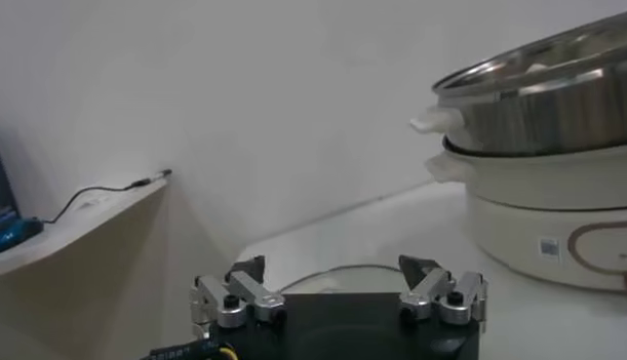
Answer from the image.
which is deeper the surface at (595, 300) or the surface at (106, 43)
Tell me briefly. It's the surface at (106, 43).
Distance of the surface at (65, 255) from the lens? Tell me briefly. The surface at (65, 255) sits about 30.7 inches away.
what depth is the surface at (233, 256) at
Tell me briefly. Somewhere near 30.7 inches.
